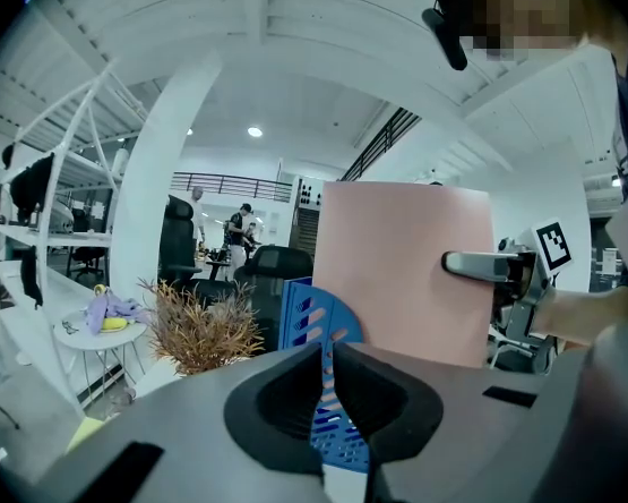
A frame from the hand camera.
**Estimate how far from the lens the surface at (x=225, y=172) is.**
Depth: 5.49m.

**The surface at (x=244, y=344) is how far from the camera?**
Somewhere near 0.24m.

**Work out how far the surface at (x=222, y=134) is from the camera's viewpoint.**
About 4.56m from the camera.

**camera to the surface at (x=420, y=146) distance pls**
Close to 1.95m.

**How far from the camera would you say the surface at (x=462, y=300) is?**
The depth is 0.15m.

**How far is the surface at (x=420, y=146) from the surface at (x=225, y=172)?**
I'd say 5.98m.

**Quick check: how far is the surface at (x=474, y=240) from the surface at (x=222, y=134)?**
Estimated: 6.59m.

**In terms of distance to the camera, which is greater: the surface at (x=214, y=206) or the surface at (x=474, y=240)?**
The surface at (x=214, y=206) is farther.

